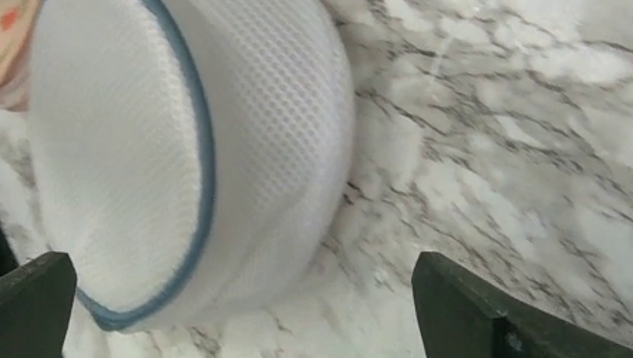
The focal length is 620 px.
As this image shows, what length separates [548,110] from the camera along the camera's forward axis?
0.241m

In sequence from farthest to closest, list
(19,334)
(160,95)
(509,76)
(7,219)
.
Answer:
(7,219), (509,76), (160,95), (19,334)

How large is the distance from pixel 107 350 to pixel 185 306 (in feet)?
0.536

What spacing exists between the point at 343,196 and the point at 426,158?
0.044 m

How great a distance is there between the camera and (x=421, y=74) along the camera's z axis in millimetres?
272

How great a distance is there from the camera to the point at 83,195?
29.0 cm

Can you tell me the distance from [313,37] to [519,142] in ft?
0.303

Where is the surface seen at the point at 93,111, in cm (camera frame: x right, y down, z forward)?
(-9.8, -3.0, 26.4)

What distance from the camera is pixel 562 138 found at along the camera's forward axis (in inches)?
9.33

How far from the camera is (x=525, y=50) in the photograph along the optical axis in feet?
0.814

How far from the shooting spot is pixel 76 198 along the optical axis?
0.295 meters

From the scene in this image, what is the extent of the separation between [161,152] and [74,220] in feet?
0.313

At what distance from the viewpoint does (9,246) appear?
464 millimetres

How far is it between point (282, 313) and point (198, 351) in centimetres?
6.3

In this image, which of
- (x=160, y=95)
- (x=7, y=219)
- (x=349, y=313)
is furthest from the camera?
(x=7, y=219)

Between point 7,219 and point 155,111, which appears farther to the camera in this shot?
point 7,219

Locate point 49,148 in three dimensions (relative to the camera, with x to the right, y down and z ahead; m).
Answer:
(-0.137, -0.016, 0.305)

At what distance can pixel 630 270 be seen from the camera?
0.220 m

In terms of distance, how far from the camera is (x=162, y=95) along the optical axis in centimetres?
22.6

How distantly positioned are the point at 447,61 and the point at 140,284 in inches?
6.34

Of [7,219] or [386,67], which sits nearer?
[386,67]

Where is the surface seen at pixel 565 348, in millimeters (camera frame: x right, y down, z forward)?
(35, 24, 89)

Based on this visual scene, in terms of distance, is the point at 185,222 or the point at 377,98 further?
the point at 377,98
